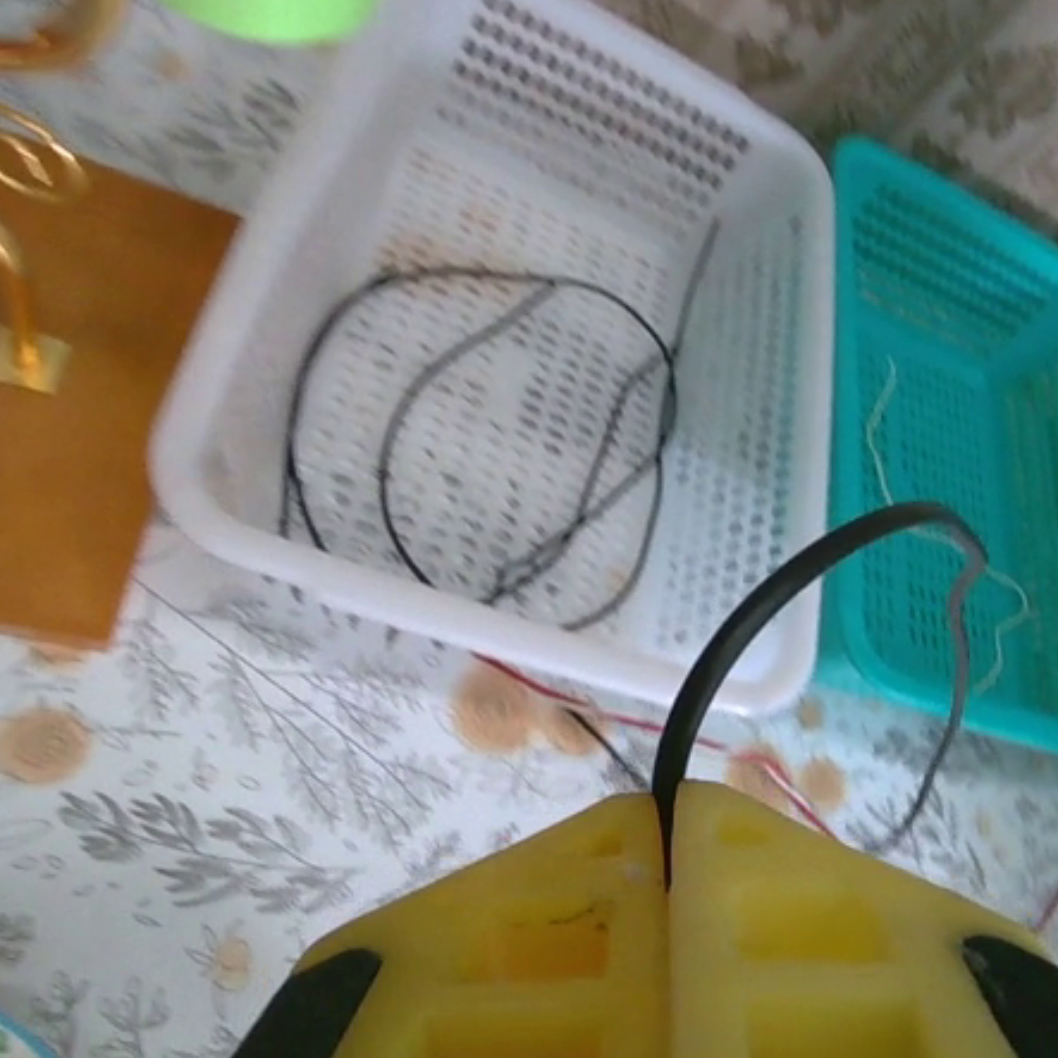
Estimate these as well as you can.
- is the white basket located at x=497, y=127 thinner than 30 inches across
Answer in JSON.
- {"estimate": true}
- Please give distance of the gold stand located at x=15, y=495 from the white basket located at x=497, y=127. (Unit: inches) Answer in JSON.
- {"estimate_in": 12.5}
